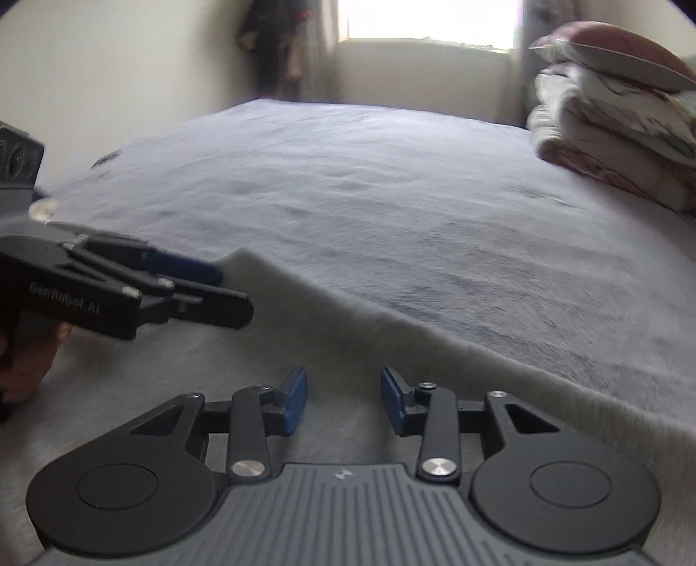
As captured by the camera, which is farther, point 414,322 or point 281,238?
point 281,238

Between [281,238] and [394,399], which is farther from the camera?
[281,238]

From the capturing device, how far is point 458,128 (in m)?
0.959

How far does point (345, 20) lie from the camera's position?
1.950m

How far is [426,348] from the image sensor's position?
0.170 meters

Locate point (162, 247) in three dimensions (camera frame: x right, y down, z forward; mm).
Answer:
(-192, -50, 303)

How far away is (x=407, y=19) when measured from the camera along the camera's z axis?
1829 millimetres

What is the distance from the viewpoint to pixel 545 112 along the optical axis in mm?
819

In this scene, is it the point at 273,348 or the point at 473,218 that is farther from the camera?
the point at 473,218

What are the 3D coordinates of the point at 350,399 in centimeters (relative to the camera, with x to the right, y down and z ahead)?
(0.4, 5.3, 15.9)

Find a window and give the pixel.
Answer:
(426,21)

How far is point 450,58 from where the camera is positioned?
1.847m

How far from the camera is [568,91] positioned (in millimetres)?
540

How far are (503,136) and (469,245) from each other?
35.04 inches

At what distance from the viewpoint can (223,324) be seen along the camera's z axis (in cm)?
14.4

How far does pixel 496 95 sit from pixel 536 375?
2508 millimetres

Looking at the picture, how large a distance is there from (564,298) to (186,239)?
0.370m

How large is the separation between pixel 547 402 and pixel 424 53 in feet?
8.599
